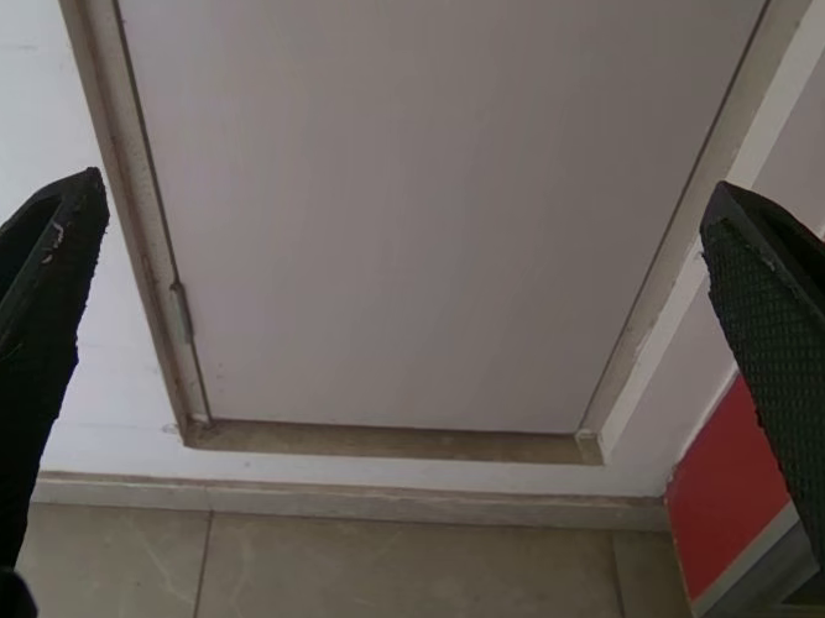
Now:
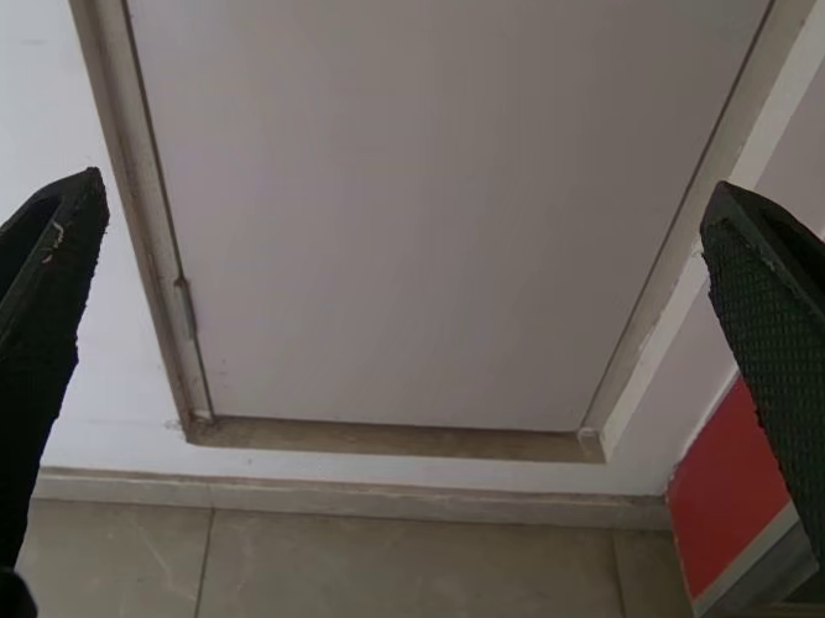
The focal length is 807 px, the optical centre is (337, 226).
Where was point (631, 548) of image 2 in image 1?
[630, 549]
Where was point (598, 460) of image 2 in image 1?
[596, 462]
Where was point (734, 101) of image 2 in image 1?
[729, 103]
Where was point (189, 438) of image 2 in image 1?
[187, 441]
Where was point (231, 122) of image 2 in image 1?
[225, 126]
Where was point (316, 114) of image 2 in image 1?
[310, 117]
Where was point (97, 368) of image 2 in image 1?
[94, 371]
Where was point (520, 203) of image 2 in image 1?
[515, 205]
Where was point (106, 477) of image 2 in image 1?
[104, 481]
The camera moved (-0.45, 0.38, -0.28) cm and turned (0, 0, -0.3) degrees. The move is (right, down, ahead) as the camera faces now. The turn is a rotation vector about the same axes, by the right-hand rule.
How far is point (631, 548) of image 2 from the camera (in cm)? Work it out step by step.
Same point in image 1: (630, 549)
Lens distortion: small
Without the rotation = (630, 549) rotated by (0, 0, 0.3) degrees = (628, 551)
Disparity in x = 628 - 631 = -3 px, too small to triangulate
Depth by eye ≈ 116.5 cm
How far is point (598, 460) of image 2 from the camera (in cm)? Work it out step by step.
Same point in image 1: (596, 462)
Lens distortion: small
Without the rotation = (596, 462) rotated by (0, 0, 0.3) degrees = (595, 463)
Disparity in x = 595 - 598 = -3 px, too small to triangulate
Depth by eye ≈ 107.5 cm
